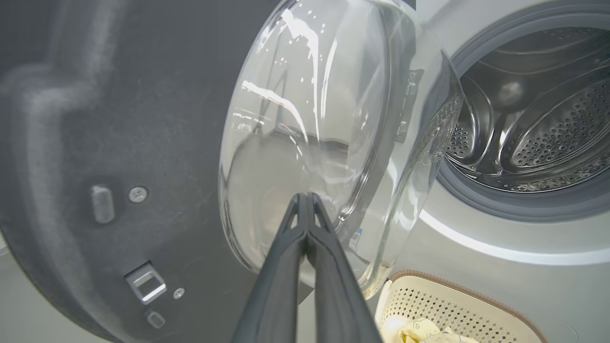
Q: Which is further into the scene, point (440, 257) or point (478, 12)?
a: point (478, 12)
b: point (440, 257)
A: b: point (440, 257)
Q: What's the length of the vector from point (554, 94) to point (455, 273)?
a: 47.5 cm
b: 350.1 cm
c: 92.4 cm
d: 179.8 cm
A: a: 47.5 cm
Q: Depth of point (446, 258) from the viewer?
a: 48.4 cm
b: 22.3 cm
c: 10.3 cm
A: a: 48.4 cm
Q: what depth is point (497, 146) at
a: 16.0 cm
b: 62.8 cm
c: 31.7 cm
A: b: 62.8 cm
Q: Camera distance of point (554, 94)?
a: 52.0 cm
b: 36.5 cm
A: a: 52.0 cm
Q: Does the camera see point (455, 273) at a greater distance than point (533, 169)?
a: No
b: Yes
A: a: No
